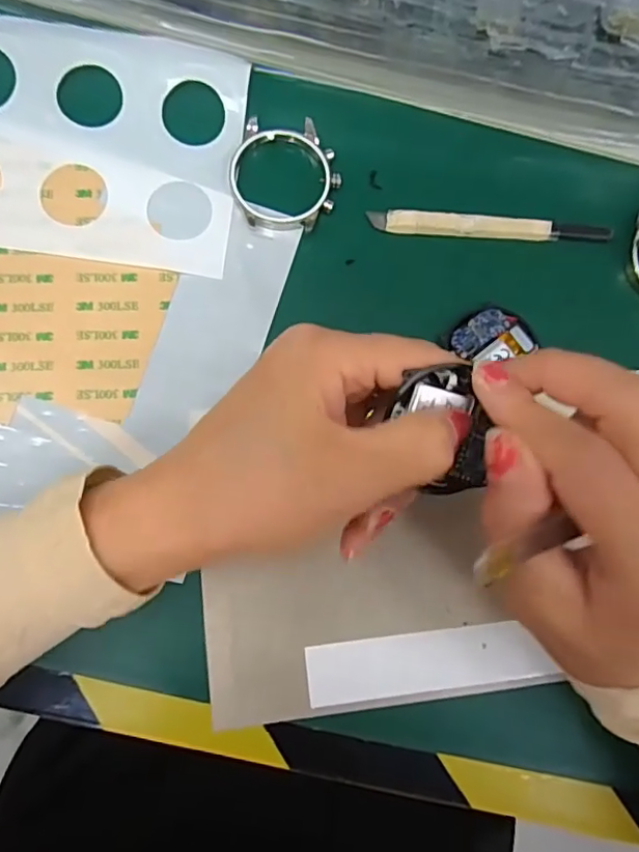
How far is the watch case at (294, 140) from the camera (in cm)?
26.6
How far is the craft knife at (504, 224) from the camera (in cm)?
27.2
